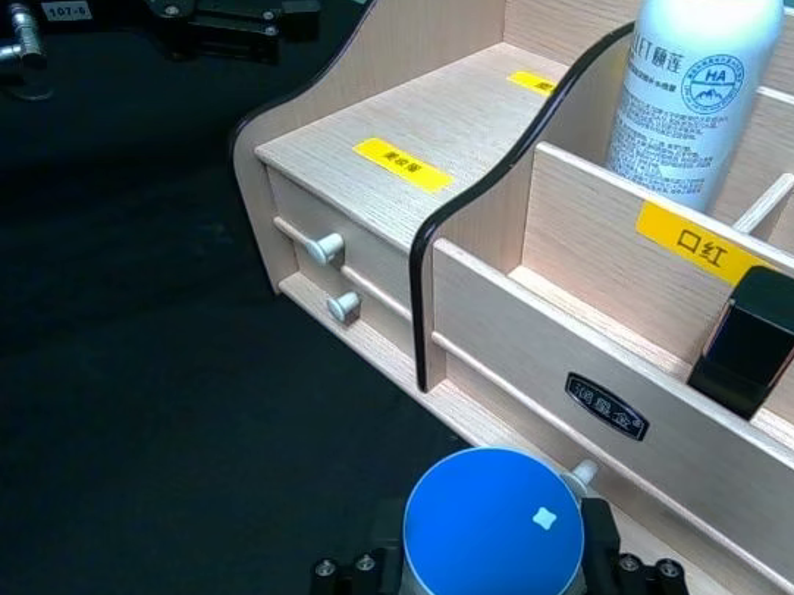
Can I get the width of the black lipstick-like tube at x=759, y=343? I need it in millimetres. 18
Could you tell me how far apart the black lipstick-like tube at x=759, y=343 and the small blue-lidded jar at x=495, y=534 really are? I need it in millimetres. 86
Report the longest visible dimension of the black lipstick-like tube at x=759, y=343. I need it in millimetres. 38
